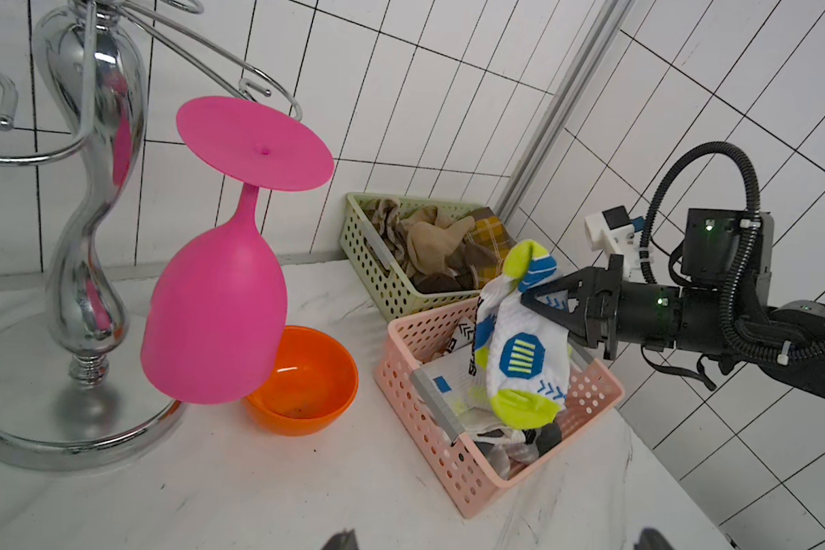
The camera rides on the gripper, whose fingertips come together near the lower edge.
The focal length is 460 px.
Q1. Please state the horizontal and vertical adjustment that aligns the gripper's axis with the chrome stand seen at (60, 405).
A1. 32.4 cm left, 14.6 cm down

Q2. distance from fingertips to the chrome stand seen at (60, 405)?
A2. approx 41.5 cm

